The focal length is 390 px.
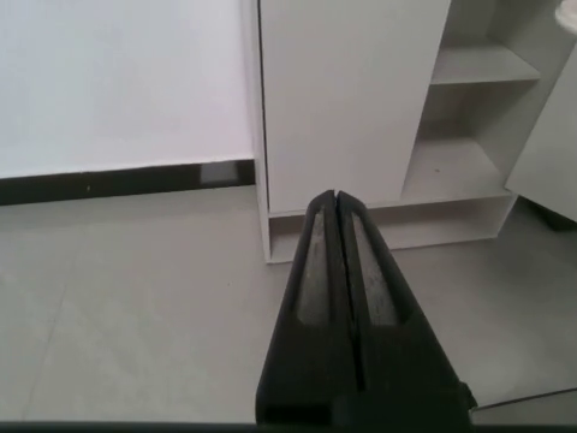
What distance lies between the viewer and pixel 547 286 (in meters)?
0.830

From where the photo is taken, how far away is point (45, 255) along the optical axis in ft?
2.817

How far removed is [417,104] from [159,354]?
63.8cm

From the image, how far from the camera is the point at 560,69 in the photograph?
643mm

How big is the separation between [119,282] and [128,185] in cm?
26.5

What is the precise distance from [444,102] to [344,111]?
0.440 metres

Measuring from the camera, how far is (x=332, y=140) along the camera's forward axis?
664 mm

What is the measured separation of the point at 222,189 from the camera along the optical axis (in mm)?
1001

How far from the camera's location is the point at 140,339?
0.739 metres

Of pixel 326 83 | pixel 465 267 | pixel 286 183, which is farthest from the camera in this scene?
pixel 465 267

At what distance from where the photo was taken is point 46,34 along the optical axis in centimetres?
74.8

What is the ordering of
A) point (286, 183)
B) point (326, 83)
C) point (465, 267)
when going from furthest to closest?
point (465, 267), point (286, 183), point (326, 83)

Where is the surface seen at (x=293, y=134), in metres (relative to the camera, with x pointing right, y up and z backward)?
(0.009, 0.135, -0.643)

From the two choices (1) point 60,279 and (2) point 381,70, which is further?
(1) point 60,279

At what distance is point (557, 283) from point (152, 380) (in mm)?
864

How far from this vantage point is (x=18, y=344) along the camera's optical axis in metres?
0.725

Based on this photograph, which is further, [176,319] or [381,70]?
[176,319]

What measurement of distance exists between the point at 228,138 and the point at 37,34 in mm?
417

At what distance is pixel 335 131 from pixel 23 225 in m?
0.754

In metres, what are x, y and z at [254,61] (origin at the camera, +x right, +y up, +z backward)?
(-0.049, 0.218, -0.554)

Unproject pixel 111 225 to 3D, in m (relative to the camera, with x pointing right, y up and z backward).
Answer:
(-0.412, -0.021, -0.918)

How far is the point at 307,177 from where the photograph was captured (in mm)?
710
